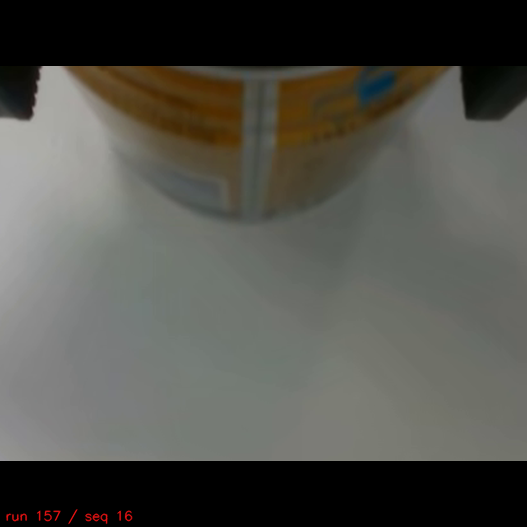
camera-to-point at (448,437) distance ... 16.2cm
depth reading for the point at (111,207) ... 16.6cm
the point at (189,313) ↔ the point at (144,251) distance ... 1.6cm
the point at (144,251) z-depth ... 16.5cm
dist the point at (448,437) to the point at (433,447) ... 0.4cm
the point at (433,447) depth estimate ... 16.2cm
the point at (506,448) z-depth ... 16.2cm
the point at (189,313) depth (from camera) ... 16.4cm
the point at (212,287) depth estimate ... 16.5cm
